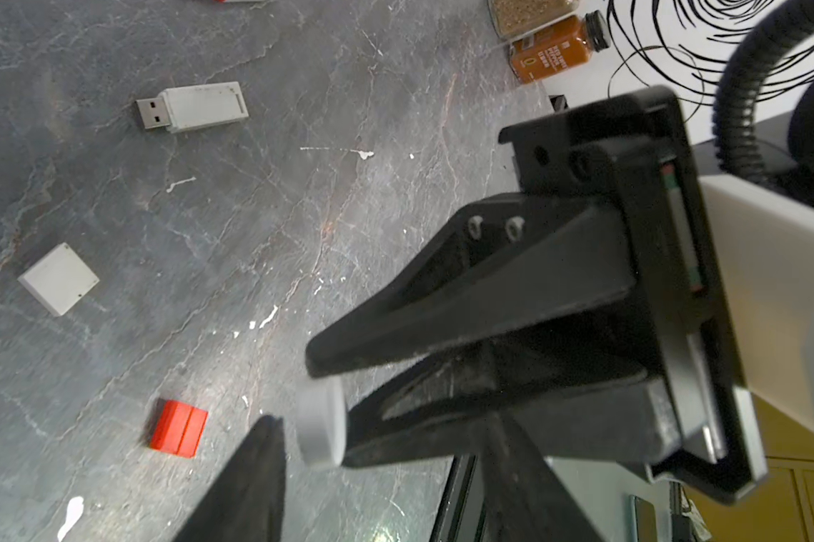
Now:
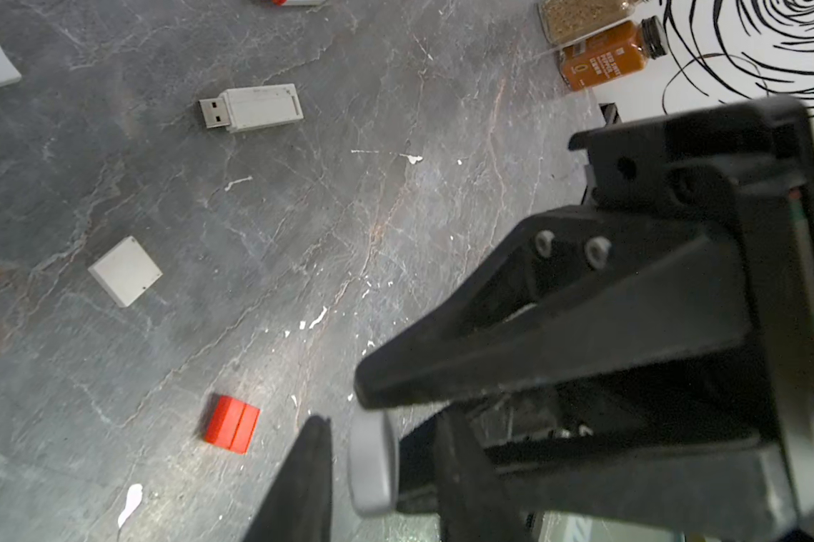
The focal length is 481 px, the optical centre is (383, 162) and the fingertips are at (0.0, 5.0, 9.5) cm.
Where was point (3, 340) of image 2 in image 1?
out of view
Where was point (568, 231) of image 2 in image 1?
[494, 214]
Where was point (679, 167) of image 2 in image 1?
[575, 150]
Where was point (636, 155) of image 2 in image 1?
[547, 143]
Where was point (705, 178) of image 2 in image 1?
[595, 158]
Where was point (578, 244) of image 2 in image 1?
[501, 225]
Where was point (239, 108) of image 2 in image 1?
[179, 107]
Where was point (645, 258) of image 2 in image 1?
[547, 230]
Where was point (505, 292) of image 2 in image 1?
[441, 272]
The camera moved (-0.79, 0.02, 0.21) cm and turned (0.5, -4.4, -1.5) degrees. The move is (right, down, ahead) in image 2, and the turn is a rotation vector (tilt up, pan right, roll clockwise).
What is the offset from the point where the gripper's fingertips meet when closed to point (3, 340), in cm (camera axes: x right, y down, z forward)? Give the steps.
In image 1: out of view, so can't triangulate
Depth by eye ≈ 14.7 cm
Right of the camera ≈ -11.6 cm
Down from the camera ≈ 5.1 cm
Offset = (right, down, depth) - fingertips = (-11.6, 5.1, 14.7) - (0.0, 5.0, 9.5) = (-11.6, 0.1, 5.2) cm
If I closed now, would that point be between the fingertips? no
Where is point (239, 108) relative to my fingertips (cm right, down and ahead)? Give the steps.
In image 1: (179, 107)
Lens distortion: small
Without the rotation = (179, 107) rotated by (-0.5, 4.4, 1.5) degrees = (223, 108)
Disparity in x = 223 - 239 = -16 px
Pixels from centre = 223 - 383 = -160 px
Depth = (focal length × move right - pixels from centre × move ahead) / disparity = (481 × (-0.79) - (-160) × 0.21) / (-16) = (-379.99 - (-33.6)) / (-16) = -346.39 / (-16) = 21.6 cm
Right of the camera = (x - centre x) × depth / focal length = (239 - 383) × 21.6 / 481 = -6.5 cm
Down from the camera = (y - centre y) × depth / focal length = (108 - 162) × 21.6 / 481 = -2.4 cm
Offset = (right, down, depth) - fingertips = (-6.5, -2.4, 21.6) - (0.0, 5.0, 9.5) = (-6.5, -7.4, 12.1) cm
If I closed now, would that point be between the fingertips? no
